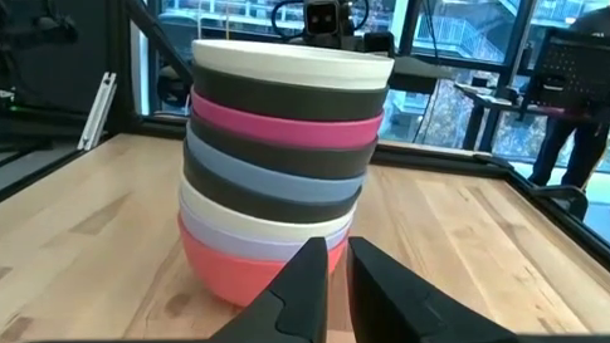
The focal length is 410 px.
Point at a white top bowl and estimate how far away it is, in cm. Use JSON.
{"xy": [296, 64], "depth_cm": 24.2}
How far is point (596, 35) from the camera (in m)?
2.073
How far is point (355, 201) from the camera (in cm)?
32.5
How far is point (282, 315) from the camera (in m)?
0.065
